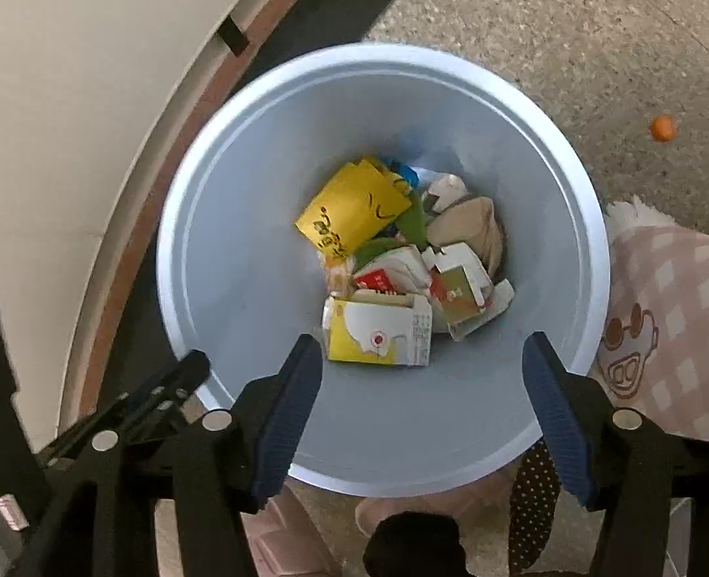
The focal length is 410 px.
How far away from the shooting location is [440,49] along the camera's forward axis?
40.1 cm

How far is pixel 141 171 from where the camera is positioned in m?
0.446

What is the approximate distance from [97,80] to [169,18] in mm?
95

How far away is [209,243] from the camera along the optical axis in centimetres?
24.7

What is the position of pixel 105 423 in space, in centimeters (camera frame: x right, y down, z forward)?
(-13.6, 7.5, 18.1)

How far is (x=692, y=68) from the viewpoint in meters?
0.331

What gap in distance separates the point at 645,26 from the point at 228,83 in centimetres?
55.1

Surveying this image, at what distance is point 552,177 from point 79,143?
418mm

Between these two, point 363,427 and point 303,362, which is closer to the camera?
point 303,362

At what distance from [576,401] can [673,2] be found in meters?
0.597

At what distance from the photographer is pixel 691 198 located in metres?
0.365

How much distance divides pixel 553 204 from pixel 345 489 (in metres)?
0.201

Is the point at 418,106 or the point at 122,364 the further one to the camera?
the point at 122,364

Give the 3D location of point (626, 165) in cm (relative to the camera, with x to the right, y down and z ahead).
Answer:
(31.3, -13.8, 37.9)

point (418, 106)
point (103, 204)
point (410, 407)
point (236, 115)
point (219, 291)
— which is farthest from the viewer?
point (103, 204)

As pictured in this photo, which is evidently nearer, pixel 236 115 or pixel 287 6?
pixel 236 115

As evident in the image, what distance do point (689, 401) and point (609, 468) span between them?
81mm

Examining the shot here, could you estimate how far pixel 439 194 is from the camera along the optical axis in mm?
361

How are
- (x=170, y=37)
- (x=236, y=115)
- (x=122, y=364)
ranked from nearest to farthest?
(x=236, y=115) < (x=170, y=37) < (x=122, y=364)

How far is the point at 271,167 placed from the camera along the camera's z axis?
0.269 meters

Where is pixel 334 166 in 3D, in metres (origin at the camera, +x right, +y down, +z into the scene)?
(-0.019, -0.105, 0.343)

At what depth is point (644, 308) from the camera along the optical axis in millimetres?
143

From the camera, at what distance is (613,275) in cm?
17.2
